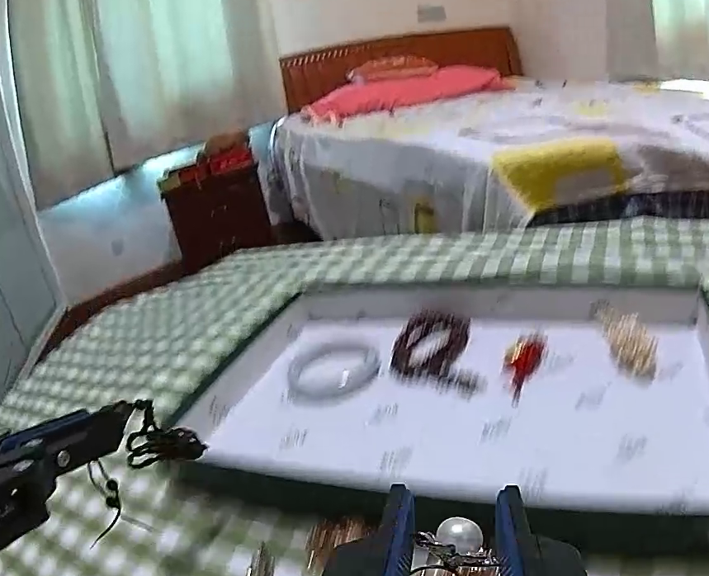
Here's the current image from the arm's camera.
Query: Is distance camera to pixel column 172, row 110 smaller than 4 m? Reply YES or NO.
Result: YES
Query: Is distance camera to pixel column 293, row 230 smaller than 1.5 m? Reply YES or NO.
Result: NO
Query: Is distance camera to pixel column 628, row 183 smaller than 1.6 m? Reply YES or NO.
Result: YES
